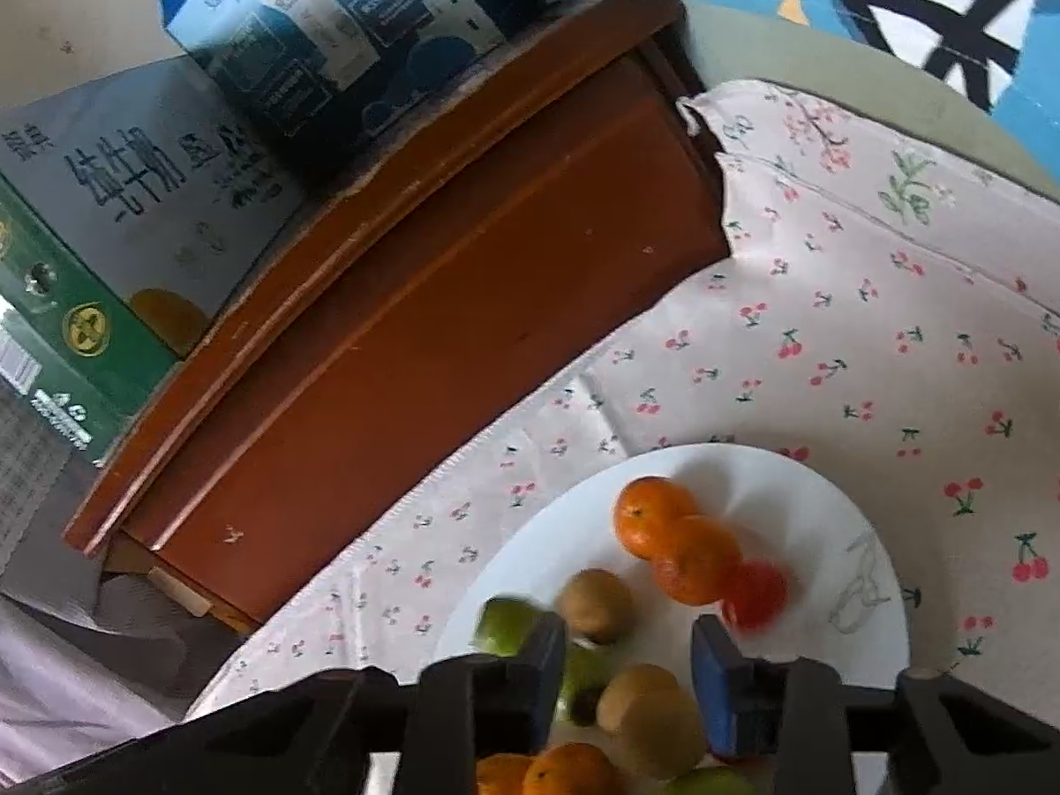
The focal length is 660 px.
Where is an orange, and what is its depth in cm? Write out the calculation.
Location: (647, 505)
Opposite edges: (619, 542), (677, 483)
Apparent size = √((677 − 619)² + (542 − 483)²) = 83 px
Physical size ≈ 3.2 cm
Distance = focal length × physical size / apparent size = 660 × 3.2 / 83 = 25.4 cm
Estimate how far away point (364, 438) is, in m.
0.374
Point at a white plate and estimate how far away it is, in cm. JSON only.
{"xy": [843, 616], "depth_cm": 19.9}
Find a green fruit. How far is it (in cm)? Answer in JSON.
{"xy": [716, 787], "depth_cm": 17.1}
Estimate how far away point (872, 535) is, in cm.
20.5
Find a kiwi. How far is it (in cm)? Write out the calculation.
Location: (597, 604)
Opposite edges: (576, 574), (618, 639)
Apparent size = √((618 − 576)² + (639 − 574)²) = 77 px
Physical size ≈ 2.9 cm
Distance = focal length × physical size / apparent size = 660 × 2.9 / 77 = 24.9 cm
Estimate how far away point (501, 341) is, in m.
0.366
